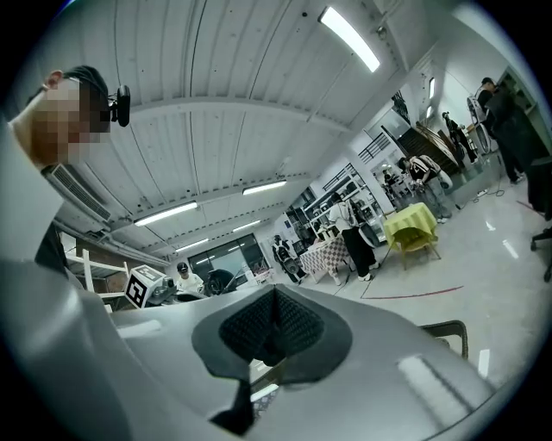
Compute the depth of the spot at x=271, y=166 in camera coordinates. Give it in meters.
3.003 m
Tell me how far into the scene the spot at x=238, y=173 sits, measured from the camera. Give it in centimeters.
265.7 cm
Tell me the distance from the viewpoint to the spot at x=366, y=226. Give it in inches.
73.4 in
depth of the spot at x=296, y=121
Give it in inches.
79.2 in
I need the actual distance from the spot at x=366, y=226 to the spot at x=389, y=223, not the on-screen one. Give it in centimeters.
54.6 cm
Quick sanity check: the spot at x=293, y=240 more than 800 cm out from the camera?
No
